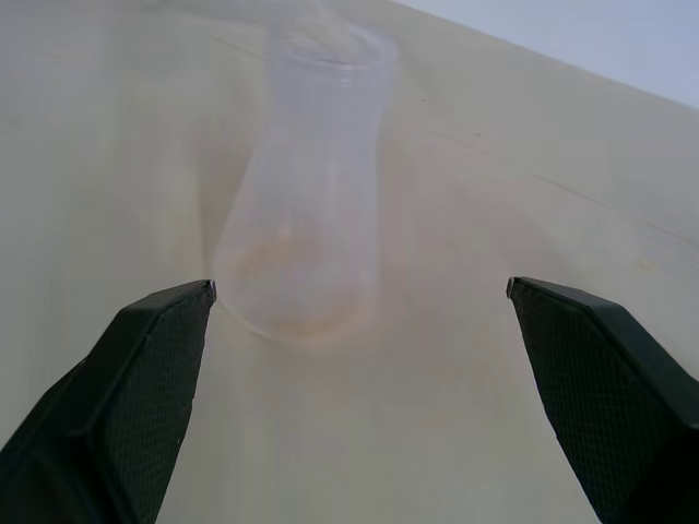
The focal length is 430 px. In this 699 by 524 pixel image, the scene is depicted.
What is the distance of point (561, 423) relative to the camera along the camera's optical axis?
0.08 m

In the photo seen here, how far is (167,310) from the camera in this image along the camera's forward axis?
7.5 cm

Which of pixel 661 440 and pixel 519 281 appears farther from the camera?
pixel 519 281

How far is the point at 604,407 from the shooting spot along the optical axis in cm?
6.7

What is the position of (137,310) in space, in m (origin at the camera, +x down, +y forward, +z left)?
(0.008, 0.074, 0.036)

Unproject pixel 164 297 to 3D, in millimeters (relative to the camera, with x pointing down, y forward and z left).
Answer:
(7, 83, 35)

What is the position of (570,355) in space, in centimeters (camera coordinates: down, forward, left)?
(1.6, 7.5, -4.0)

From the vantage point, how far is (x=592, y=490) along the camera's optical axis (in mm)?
69

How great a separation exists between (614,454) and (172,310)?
0.07 m

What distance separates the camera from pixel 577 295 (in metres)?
0.08

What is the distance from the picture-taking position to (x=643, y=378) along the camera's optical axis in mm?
60

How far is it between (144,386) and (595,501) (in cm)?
7.3

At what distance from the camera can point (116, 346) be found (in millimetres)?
65

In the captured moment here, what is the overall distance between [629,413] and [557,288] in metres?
0.03

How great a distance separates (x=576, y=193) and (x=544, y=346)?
33.3cm

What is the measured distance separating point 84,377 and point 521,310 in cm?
8.5

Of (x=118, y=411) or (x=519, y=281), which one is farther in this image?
(x=519, y=281)

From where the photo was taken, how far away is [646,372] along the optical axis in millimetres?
61

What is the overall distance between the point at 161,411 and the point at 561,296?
0.242 feet

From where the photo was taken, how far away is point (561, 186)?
37.1cm

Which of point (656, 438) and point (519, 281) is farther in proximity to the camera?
point (519, 281)
